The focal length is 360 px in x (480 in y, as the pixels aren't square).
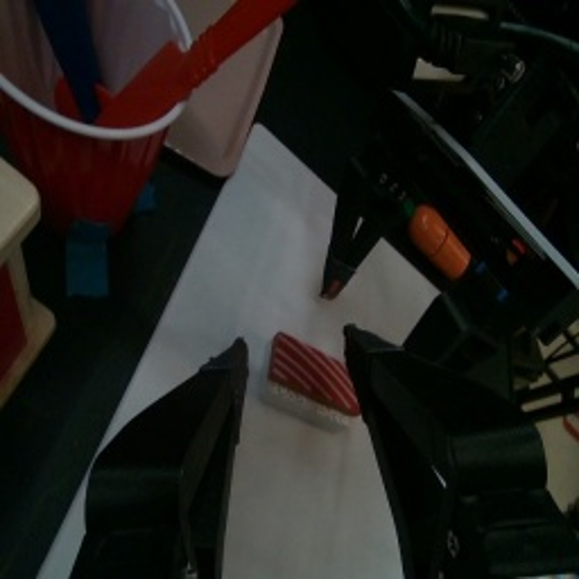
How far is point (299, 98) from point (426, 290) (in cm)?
20.9

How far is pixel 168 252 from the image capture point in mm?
261

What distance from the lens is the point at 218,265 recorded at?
0.28 m

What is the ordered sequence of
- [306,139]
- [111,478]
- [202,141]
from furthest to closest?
1. [306,139]
2. [202,141]
3. [111,478]

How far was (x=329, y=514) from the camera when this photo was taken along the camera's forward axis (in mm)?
259

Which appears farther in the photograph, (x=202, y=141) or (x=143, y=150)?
(x=202, y=141)

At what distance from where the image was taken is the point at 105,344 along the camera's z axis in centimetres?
22.3

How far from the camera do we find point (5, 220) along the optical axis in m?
0.12

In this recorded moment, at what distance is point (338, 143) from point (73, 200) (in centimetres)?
27.6

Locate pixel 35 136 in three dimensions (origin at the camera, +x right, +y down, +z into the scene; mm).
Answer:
(-113, -51, 155)

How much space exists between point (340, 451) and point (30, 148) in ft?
0.80

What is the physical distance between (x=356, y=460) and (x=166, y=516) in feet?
0.78

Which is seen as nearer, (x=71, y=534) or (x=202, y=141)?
(x=71, y=534)

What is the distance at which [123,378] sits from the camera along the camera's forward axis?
22.3cm

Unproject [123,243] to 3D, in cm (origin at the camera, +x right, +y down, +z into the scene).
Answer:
(-11.7, -2.6, 24.7)

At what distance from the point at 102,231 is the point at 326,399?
0.559 ft

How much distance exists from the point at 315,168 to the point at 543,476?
1.035 ft

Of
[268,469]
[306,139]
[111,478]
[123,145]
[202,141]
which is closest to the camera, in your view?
[111,478]

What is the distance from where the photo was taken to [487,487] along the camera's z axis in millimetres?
71

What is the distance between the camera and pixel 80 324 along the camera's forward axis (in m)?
0.22

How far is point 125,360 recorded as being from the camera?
0.23m

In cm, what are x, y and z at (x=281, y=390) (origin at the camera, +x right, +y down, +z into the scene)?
(-0.6, 5.0, 24.4)
